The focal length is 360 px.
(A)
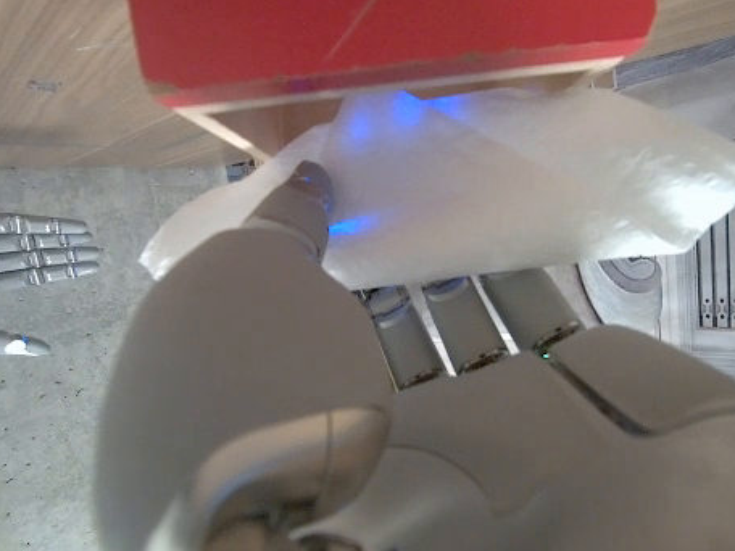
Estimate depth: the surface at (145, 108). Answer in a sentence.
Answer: Its depth is about 38.8 cm.
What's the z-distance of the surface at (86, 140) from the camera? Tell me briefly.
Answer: 49.7 cm.
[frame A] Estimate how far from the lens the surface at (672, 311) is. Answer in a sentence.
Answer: It's roughly 46.6 cm from the lens.
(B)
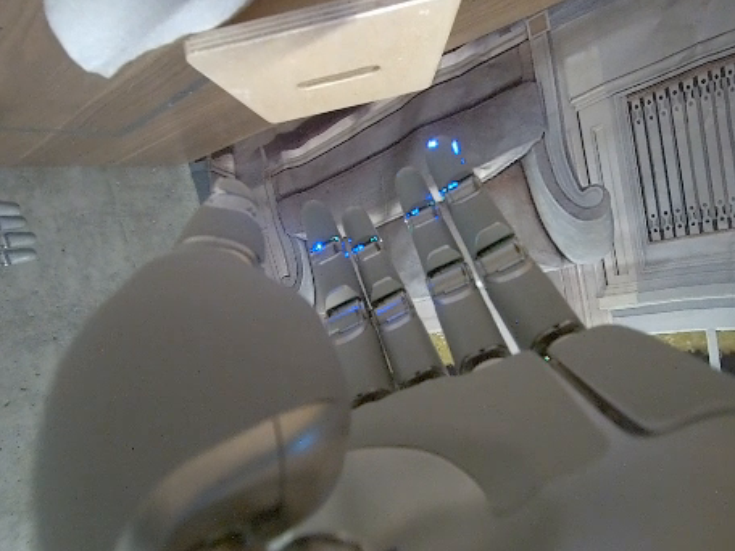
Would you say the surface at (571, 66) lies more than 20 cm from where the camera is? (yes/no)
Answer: Yes
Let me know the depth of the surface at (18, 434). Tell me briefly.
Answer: Somewhere near 64.2 cm.
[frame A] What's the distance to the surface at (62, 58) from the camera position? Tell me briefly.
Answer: Maybe 26.4 cm.
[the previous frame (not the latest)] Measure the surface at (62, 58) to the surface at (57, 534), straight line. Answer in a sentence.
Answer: That's roughly 81.1 cm.
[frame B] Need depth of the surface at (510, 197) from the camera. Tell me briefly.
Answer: 56.0 cm, roughly.
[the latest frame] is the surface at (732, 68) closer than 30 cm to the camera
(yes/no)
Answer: No
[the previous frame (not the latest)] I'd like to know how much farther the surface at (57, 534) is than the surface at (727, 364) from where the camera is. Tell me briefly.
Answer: Roughly 23.5 cm farther from the camera.
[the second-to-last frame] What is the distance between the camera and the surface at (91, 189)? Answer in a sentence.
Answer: Its depth is about 71.8 cm.
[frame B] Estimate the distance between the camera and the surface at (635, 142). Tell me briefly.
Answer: 47.4 cm, roughly.
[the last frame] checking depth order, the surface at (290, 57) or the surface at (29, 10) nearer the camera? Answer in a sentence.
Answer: It looks like the surface at (290, 57) is nearer.
